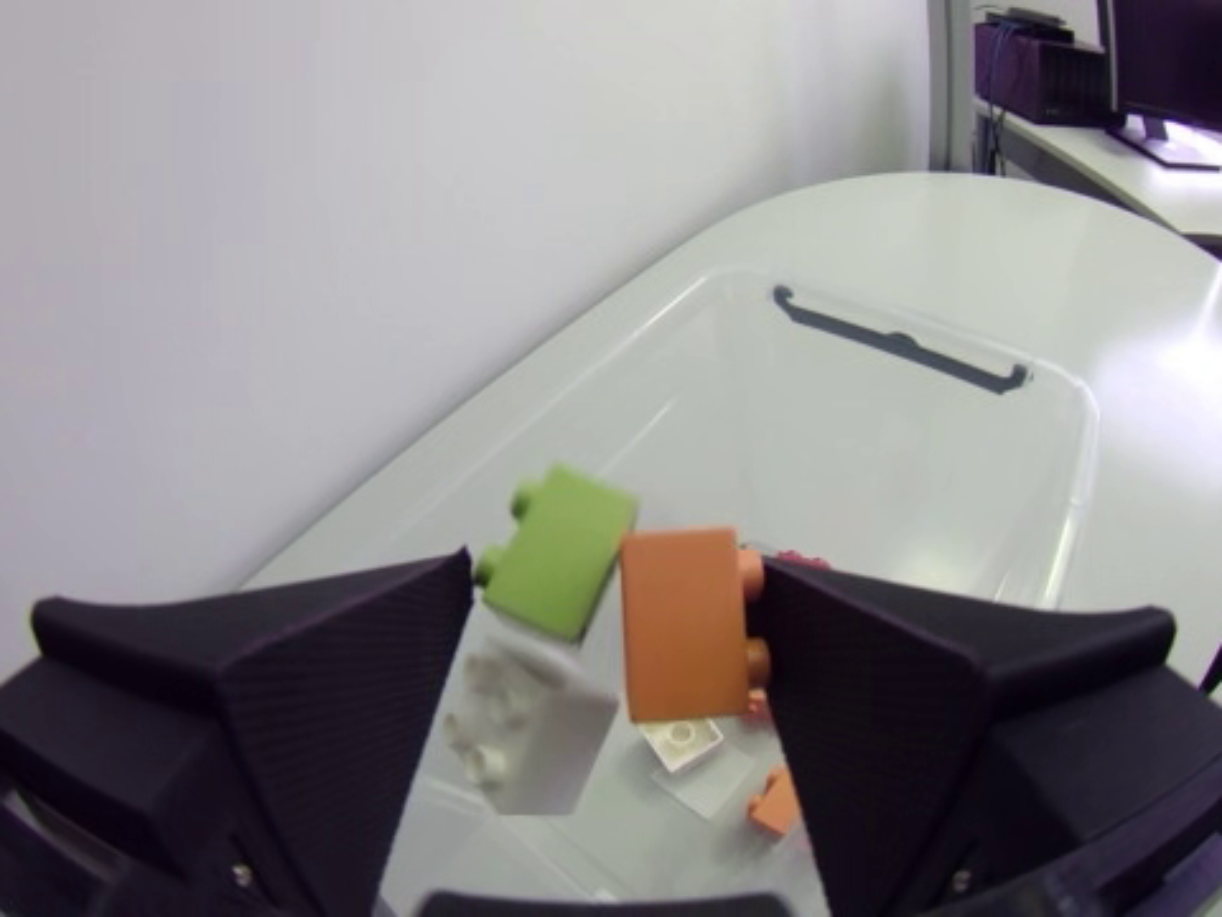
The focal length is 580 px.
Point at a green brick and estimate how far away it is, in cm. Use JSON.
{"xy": [558, 551], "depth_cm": 9.8}
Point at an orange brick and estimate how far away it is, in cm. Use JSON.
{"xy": [686, 620], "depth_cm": 8.8}
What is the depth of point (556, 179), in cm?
52.3
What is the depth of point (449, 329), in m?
0.504
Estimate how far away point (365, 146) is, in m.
0.380
